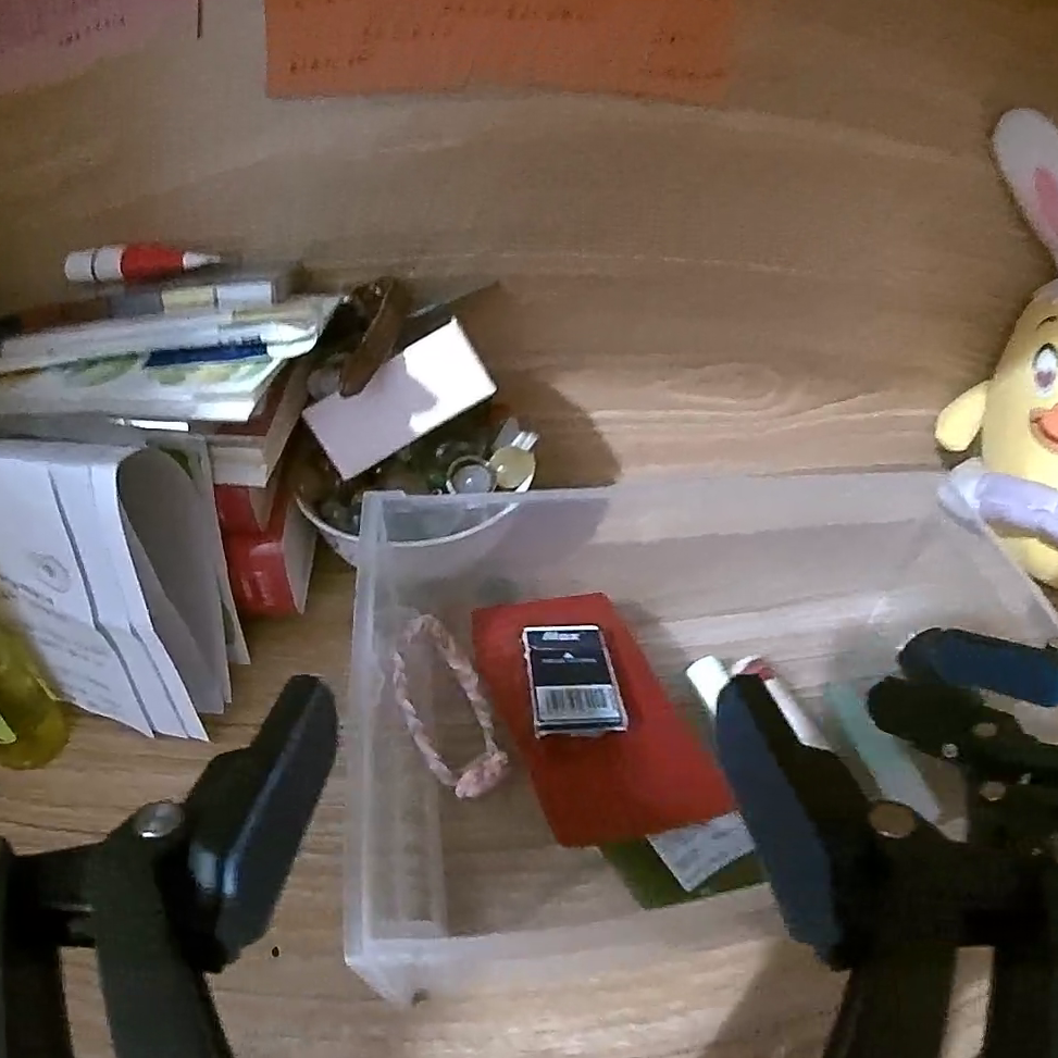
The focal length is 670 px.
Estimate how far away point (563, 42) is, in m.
0.237
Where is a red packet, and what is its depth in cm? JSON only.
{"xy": [615, 770], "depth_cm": 18.2}
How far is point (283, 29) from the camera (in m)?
0.217
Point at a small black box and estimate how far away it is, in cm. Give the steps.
Pixel: (574, 683)
Edges: (529, 686), (616, 673)
Apparent size = √((616 - 529)² + (686 - 673)²) = 88 px
Actual size ≈ 2.9 cm
Depth = focal length × actual size / apparent size = 670 × 2.9 / 88 = 22.1 cm
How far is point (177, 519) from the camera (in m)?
0.207
